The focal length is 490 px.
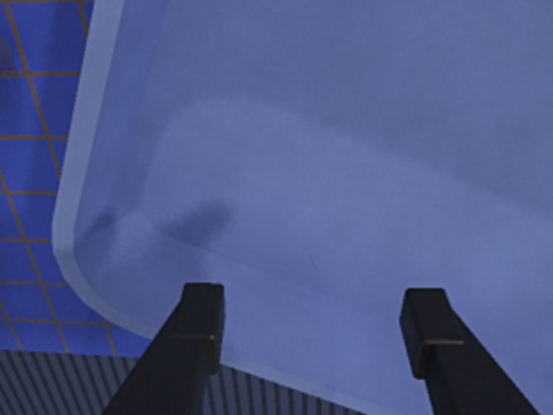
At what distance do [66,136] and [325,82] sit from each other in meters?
0.125

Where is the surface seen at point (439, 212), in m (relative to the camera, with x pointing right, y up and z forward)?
(0.075, -0.002, 0.229)

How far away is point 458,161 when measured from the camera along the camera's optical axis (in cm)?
21.3

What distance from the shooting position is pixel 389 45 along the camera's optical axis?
18.7 cm

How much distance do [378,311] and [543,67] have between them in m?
0.146

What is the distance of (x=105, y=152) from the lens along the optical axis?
0.185 m

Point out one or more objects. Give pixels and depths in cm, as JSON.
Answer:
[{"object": "bin", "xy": [424, 115], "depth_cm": 20.2}]

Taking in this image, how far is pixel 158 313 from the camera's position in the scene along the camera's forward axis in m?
0.218

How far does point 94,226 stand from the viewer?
0.685ft

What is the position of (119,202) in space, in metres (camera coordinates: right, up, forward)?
(-0.073, 0.003, 0.231)

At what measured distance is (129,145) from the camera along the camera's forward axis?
0.226m

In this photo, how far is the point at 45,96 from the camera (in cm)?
21.9

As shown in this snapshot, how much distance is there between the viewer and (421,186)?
222 millimetres
